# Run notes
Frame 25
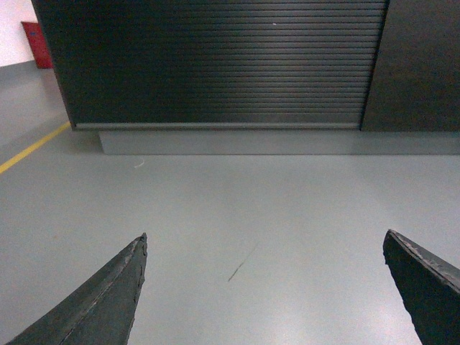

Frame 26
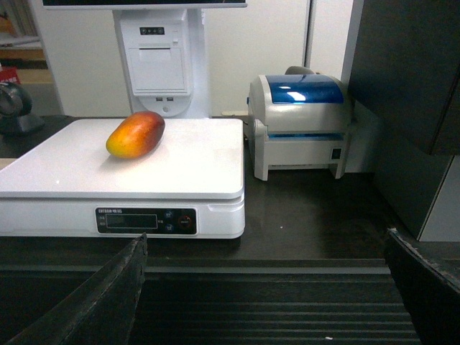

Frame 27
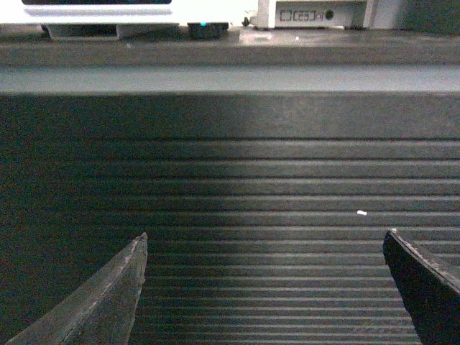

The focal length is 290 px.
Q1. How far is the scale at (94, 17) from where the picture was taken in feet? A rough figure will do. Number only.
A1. 1

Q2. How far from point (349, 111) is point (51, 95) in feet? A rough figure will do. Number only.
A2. 1

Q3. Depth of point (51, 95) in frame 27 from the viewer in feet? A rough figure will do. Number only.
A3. 1

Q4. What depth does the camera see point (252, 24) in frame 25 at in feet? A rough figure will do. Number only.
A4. 4

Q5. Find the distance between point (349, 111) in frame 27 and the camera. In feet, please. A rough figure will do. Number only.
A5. 1

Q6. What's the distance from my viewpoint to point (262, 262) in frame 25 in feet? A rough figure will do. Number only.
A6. 3

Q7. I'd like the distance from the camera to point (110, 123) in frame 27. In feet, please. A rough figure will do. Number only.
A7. 1

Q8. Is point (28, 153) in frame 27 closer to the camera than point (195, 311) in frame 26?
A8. Yes.

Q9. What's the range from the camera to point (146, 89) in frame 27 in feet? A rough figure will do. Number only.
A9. 1

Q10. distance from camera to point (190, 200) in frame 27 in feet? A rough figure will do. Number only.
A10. 1

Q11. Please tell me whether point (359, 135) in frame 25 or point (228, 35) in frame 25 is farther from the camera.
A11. point (359, 135) in frame 25

